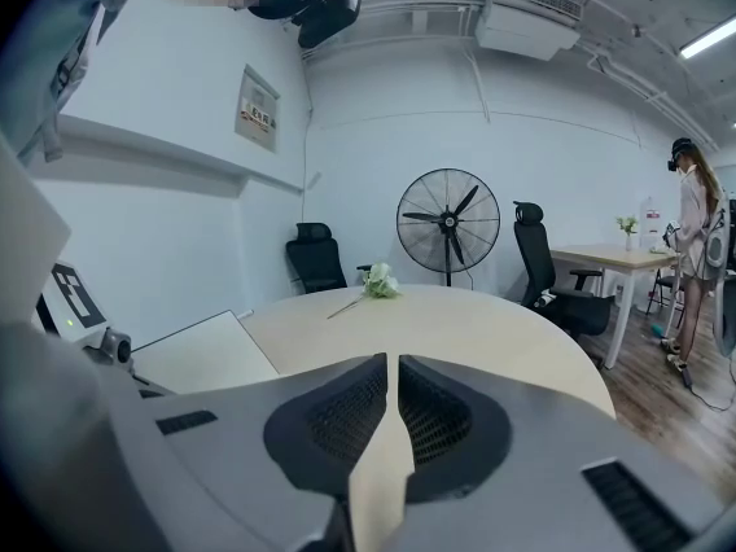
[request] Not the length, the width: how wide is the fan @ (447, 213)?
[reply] 32 in.
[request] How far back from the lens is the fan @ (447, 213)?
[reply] 57 in.
